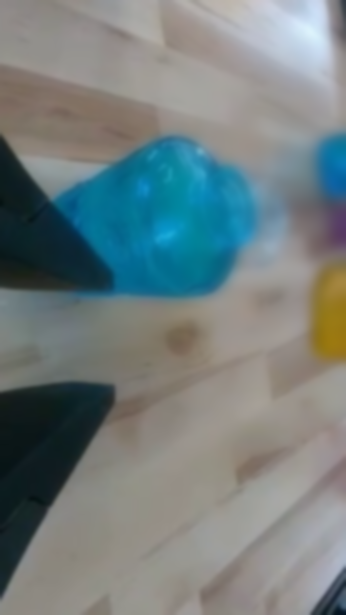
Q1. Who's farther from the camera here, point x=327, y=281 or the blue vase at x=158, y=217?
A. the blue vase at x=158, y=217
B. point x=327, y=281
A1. B

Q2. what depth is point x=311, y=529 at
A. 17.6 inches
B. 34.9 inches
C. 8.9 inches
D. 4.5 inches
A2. A

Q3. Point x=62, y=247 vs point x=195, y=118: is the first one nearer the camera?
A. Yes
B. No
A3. A

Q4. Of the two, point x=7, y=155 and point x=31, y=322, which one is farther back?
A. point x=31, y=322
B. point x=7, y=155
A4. A

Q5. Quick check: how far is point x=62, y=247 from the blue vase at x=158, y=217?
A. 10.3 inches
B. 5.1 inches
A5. B

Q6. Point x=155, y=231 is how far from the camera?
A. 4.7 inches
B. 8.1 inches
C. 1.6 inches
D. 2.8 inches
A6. B

